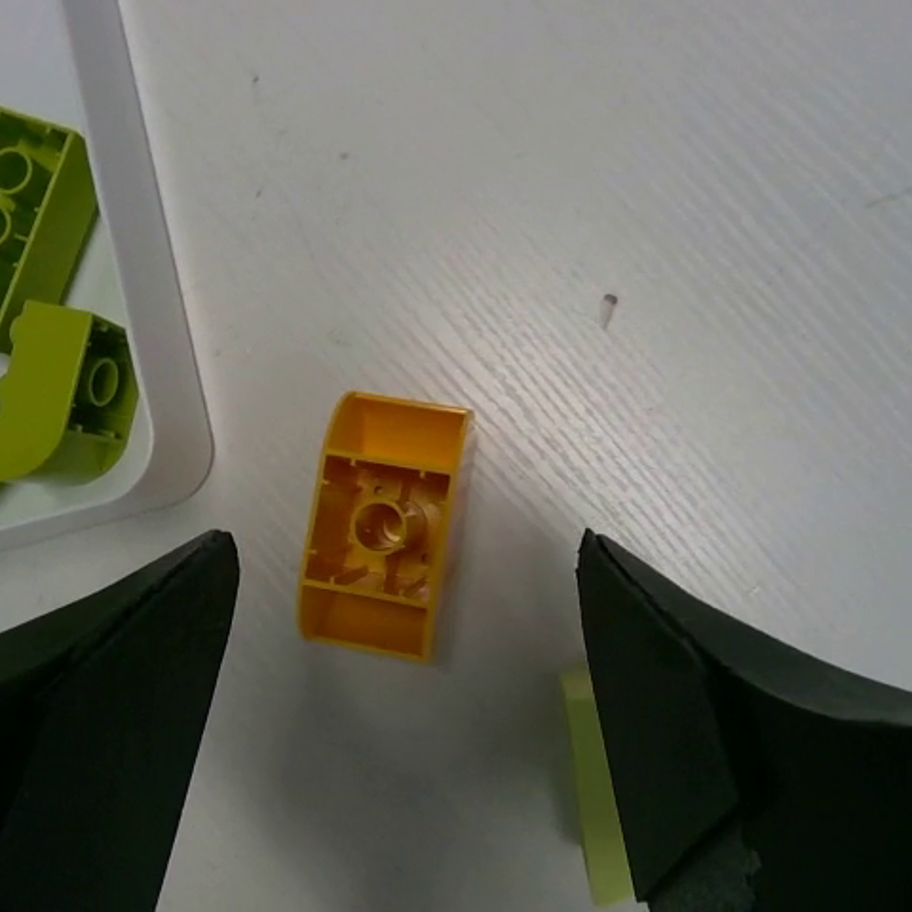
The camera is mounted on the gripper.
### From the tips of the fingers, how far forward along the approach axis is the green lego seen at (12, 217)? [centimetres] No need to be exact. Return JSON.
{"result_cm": 10}

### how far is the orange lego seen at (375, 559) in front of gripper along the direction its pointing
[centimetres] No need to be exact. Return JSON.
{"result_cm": 1}

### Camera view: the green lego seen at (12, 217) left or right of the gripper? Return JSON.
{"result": "left"}

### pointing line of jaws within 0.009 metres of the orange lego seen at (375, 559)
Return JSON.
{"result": false}

